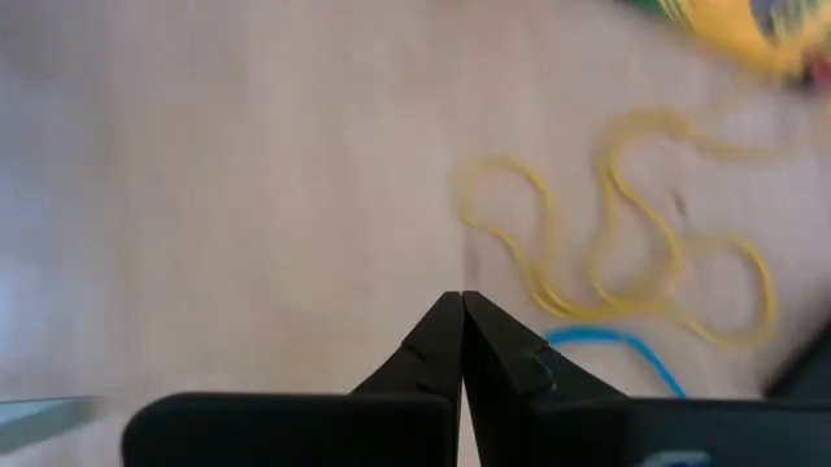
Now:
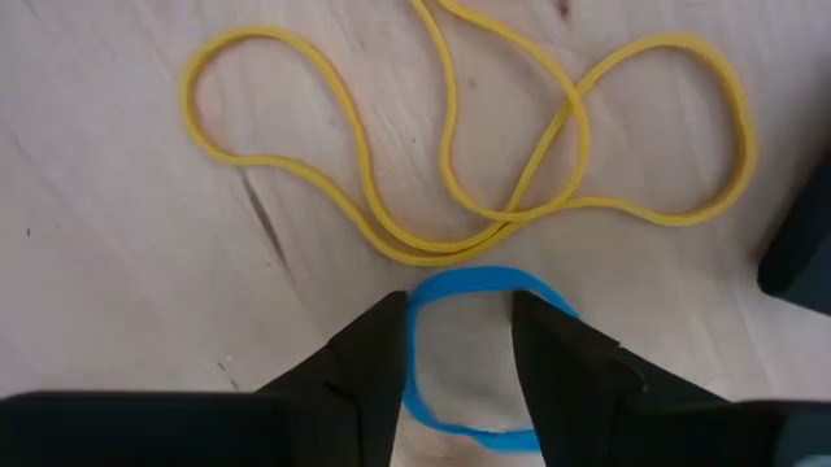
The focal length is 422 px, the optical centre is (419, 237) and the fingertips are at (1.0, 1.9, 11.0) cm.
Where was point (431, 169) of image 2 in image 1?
[581, 264]
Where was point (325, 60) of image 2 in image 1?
[544, 192]
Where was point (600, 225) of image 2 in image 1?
[671, 327]
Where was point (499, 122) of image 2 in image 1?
[629, 251]
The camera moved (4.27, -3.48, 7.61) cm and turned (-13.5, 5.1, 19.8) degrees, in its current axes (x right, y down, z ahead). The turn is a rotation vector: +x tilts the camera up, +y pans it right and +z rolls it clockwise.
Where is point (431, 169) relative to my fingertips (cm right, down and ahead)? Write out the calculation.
Same point in image 1: (581, 264)
Lens distortion: small
With the camera's turn undone = (581, 264) rotated by (13.5, -5.1, -19.8) degrees = (526, 116)
Disparity in x = 526 − 431 = 95 px
Pixels from centre = 526 − 419 = 107 px
Depth = (focal length × move right − pixels from centre × move ahead) / disparity = (422 × 4.27 − 107 × 7.61) / 95 = (1801.94 − 814.27) / 95 = 987.67 / 95 = 10.4 cm
Right of the camera = (x − centre x) × depth / focal length = (431 − 419) × 10.4 / 422 = 0.3 cm
Down from the camera = (y − centre y) × depth / focal length = (169 − 237) × 10.4 / 422 = -1.7 cm
From the fingertips = (right, down, depth) − fingertips = (0.3, -1.7, 10.4) − (1.0, 1.9, 11.0) = (-0.7, -3.6, -0.6) cm
Would the fingertips close on that exact spot? no
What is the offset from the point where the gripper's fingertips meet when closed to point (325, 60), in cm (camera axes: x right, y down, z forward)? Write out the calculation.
Same point in image 1: (544, 192)
Lens distortion: small
With the camera's turn undone = (544, 192) rotated by (13.5, -5.1, -19.8) degrees = (470, 55)
Disparity in x = 470 − 325 = 145 px
Pixels from centre = 470 − 419 = 51 px
Depth = (focal length × move right − pixels from centre × move ahead) / disparity = (422 × 4.27 − 51 × 7.61) / 145 = (1801.94 − 388.11) / 145 = 1413.83 / 145 = 9.8 cm
Right of the camera = (x − centre x) × depth / focal length = (325 − 419) × 9.8 / 422 = -2.2 cm
Down from the camera = (y − centre y) × depth / focal length = (60 − 237) × 9.8 / 422 = -4.1 cm
From the fingertips = (right, down, depth) − fingertips = (-2.2, -4.1, 9.8) − (1.0, 1.9, 11.0) = (-3.2, -6.0, -1.2) cm
Would the fingertips close on that exact spot? no
